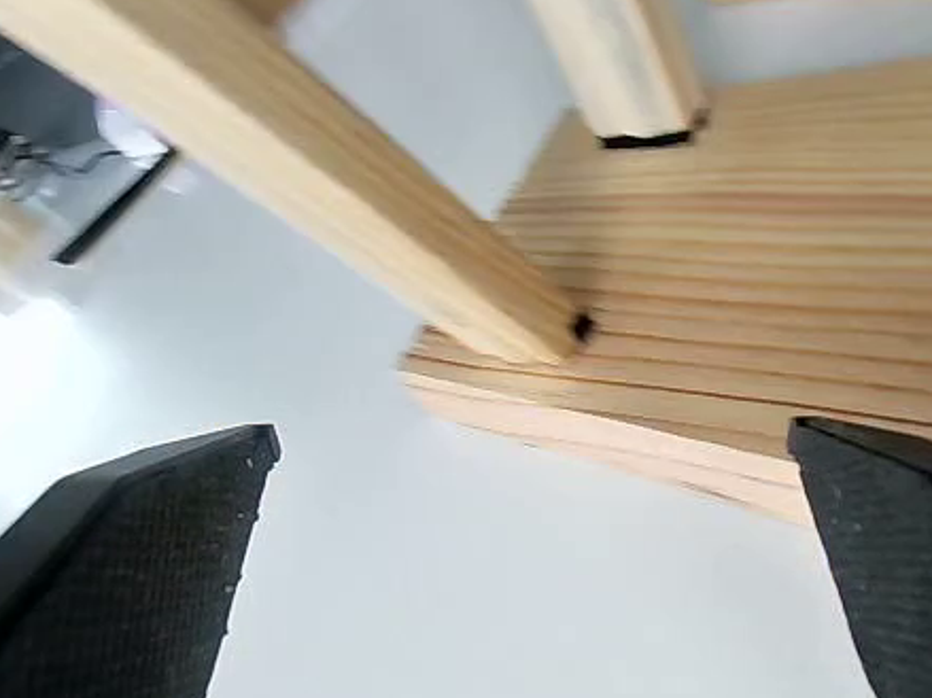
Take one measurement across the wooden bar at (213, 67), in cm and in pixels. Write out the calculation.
True span ~ 2.8 cm
Opposite edges: (168, 135), (248, 15)
Span in the image = sqrt((248 - 168)**2 + (135 - 15)**2) = 144 px
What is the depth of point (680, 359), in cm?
15.6
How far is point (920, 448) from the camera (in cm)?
7.4
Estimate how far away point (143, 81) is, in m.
0.116
